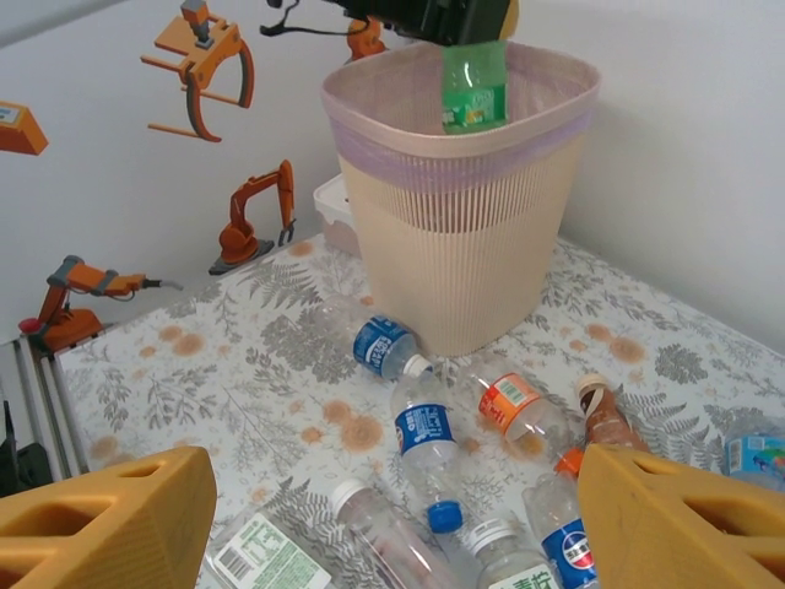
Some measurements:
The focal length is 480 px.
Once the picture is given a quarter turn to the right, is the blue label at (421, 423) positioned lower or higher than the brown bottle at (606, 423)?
higher

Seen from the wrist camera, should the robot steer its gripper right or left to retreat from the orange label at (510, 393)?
left

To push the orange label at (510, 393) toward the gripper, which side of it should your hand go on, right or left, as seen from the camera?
right

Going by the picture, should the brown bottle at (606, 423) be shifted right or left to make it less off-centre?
left

